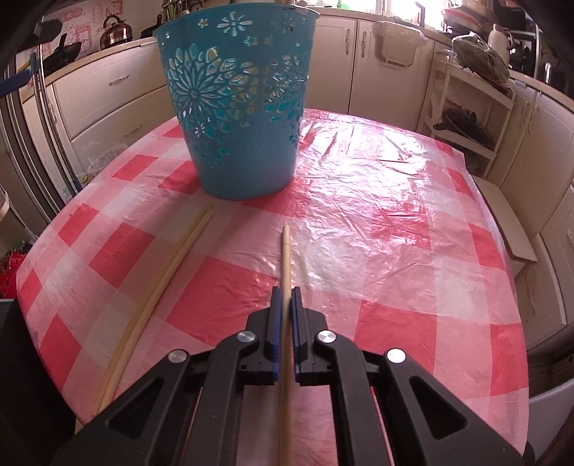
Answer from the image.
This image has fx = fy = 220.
**Question:** For this image, determine the depth of the checked tablecloth at (412, 251). Give it in inches. Round it. Leave out the unit.
**Answer:** 6

**Question:** For this image, determine the depth of the turquoise cut-out basket at (236, 118). Give it in inches. Round it. Leave out the unit.
**Answer:** 5

**Question:** For this image, determine the depth of the surface at (377, 331). Give it in inches. Round it. Leave out the unit.
**Answer:** 4

**Question:** For this image, determine the depth of the surface at (237, 173). Give it in inches. Round it. Leave out the unit.
**Answer:** 7

**Question:** For this image, determine the depth of the single wooden chopstick at (285, 258). Give it in inches. Round it. Leave out the unit.
**Answer:** 6

**Question:** For this image, determine the depth of the surface at (466, 252). Give it in inches. Round it. Leave out the unit.
**Answer:** 6

**Question:** Depth estimate for the surface at (111, 310), please. Give it in inches. Round it. Leave out the unit.
**Answer:** 4

**Question:** How far into the scene is the surface at (302, 332), counting from the camera in inches? Round it. Leave out the unit.
**Answer:** 3

